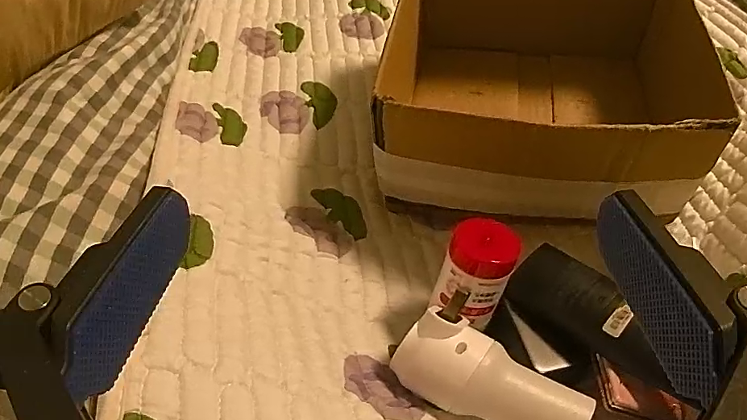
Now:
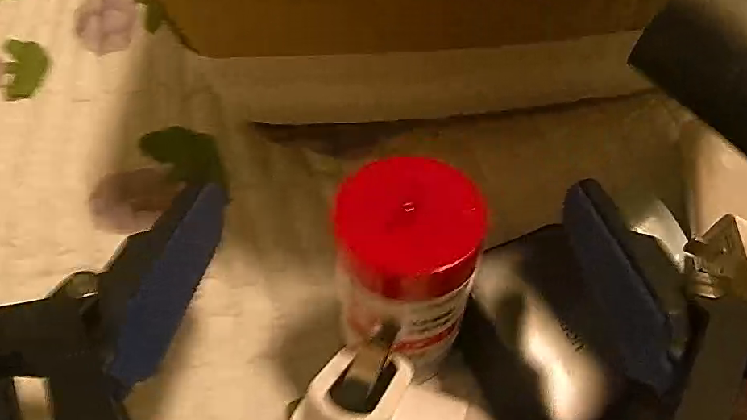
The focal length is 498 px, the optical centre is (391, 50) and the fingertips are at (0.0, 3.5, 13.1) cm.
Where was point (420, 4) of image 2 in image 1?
[504, 150]
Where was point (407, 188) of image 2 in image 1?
[485, 230]
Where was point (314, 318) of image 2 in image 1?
[408, 307]
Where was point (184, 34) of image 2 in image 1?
[384, 139]
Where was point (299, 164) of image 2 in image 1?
[406, 227]
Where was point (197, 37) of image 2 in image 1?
[388, 141]
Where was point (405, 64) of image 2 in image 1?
[487, 179]
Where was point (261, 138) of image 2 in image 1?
[386, 208]
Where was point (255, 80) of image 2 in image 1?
[401, 171]
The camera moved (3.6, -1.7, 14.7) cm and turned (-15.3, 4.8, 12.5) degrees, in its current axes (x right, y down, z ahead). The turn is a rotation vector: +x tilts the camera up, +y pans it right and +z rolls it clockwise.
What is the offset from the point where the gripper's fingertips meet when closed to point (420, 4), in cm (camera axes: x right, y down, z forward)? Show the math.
Match in image 1: (504, 150)
Lens distortion: too large to triangulate
Estimated depth ~ 12.7 cm
Right of the camera = (x - centre x) * depth / focal length = (420 - 391) * 12.7 / 498 = 0.7 cm
Down from the camera = (y - centre y) * depth / focal length = (4 - 50) * 12.7 / 498 = -1.2 cm
Offset = (right, down, depth) - fingertips = (0.7, -1.2, 12.7) - (0.0, 3.5, 13.1) = (0.7, -4.7, -0.4) cm
If I closed now, would that point be between the fingertips? no
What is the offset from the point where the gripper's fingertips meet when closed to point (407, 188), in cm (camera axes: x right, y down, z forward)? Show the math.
Match in image 1: (485, 230)
Lens distortion: too large to triangulate
Estimated depth ~ 11.4 cm
Right of the camera = (x - centre x) * depth / focal length = (407 - 391) * 11.4 / 498 = 0.4 cm
Down from the camera = (y - centre y) * depth / focal length = (188 - 50) * 11.4 / 498 = 3.2 cm
Offset = (right, down, depth) - fingertips = (0.4, 3.2, 11.4) - (0.0, 3.5, 13.1) = (0.4, -0.3, -1.7) cm
If I closed now, would that point be between the fingertips? yes
